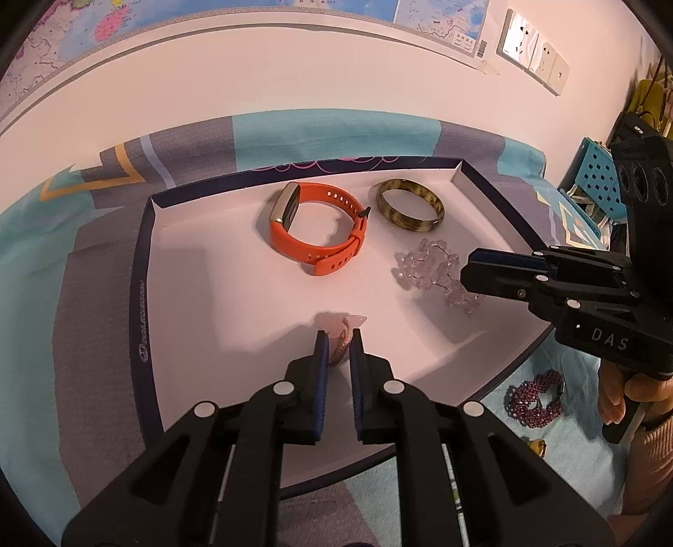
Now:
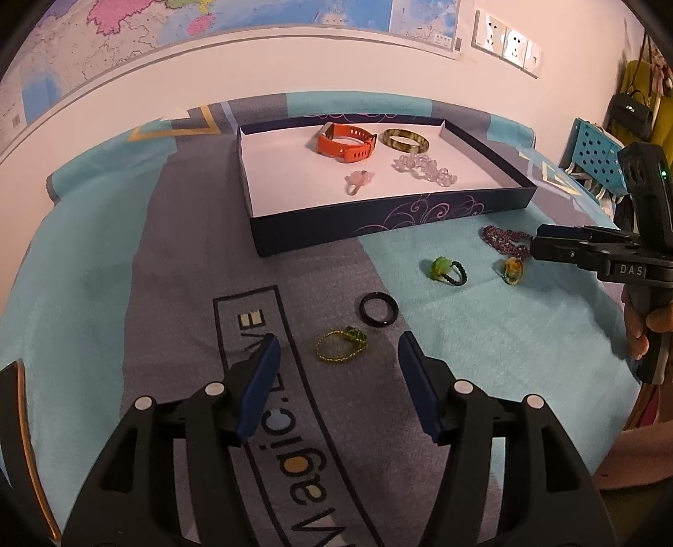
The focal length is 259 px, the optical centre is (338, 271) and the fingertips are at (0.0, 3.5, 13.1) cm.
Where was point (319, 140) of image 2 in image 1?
[273, 230]
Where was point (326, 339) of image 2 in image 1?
out of view
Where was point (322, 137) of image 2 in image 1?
[278, 226]
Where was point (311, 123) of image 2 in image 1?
[263, 181]
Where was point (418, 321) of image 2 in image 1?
out of view
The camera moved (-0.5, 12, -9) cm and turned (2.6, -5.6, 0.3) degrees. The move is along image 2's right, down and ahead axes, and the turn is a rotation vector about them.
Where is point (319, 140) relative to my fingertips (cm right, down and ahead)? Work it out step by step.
In image 1: (273, 230)
Lens distortion: too large to triangulate
Estimated depth ≈ 24.5 cm
Right of the camera ≈ -1.9 cm
Down from the camera ≈ -13.6 cm
Offset = (right, down, depth) − fingertips = (-1.9, -13.6, 24.5) − (0.0, 3.5, 13.1) = (-1.9, -17.1, 11.4) cm
Between the fingers? no
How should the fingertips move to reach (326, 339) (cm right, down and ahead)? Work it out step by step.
In image 1: out of view, so can't triangulate
Estimated depth ≈ 13.1 cm
Right of the camera = (x − centre x) × depth ÷ focal length = (326 − 338) × 13.1 ÷ 259 = -0.6 cm
Down from the camera = (y − centre y) × depth ÷ focal length = (339 − 271) × 13.1 ÷ 259 = 3.4 cm
Offset = (right, down, depth) − fingertips = (-0.6, 3.4, 13.1) − (0.0, 3.5, 13.1) = (-0.6, -0.1, 0.0) cm
Between the fingers? yes
